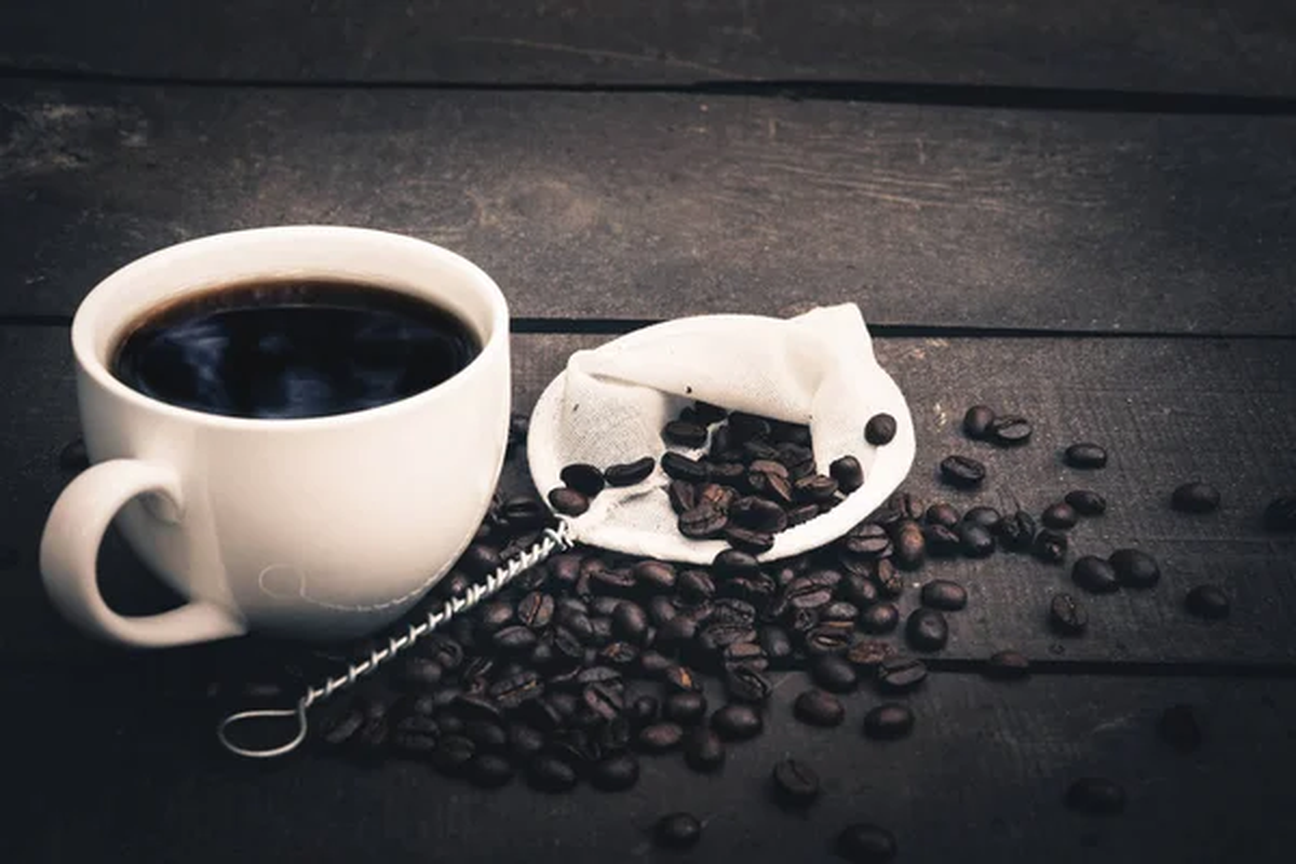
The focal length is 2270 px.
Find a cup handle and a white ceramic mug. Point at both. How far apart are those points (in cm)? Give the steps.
Cup handle: at (83, 554), depth ~ 42.1 cm
White ceramic mug: at (279, 474), depth ~ 43.1 cm
Difference across the image ~ 3.8 cm
Depth difference = 43.1 - 42.1 = 1.0 cm
Total distance = sqrt(difference across the image**2 + depth difference**2) = sqrt(3.8**2 + 1.0**2) = 3.9 cm
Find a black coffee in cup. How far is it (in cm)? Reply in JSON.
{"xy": [292, 348], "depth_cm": 47.4}
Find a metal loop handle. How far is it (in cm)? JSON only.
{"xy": [398, 646], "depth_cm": 47.8}
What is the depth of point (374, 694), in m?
0.477
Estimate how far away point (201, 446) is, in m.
0.426
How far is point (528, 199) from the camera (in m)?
0.667
